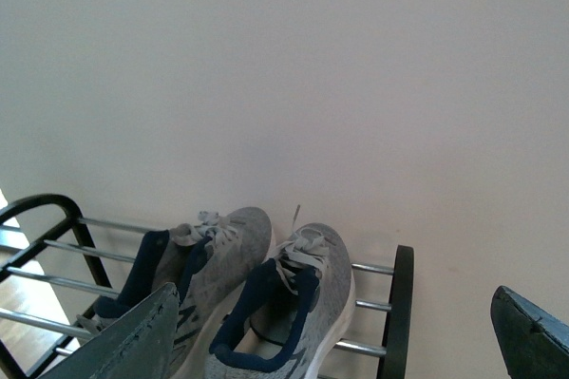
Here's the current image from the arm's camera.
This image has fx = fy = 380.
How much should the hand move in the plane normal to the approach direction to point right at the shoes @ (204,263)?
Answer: 3.7 in left / 5.2 in down
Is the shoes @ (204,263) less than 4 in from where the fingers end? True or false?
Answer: False
